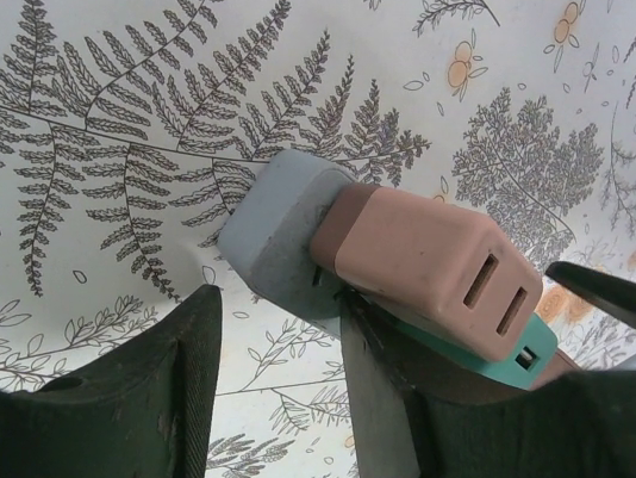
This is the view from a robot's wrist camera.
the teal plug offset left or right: right 72 mm
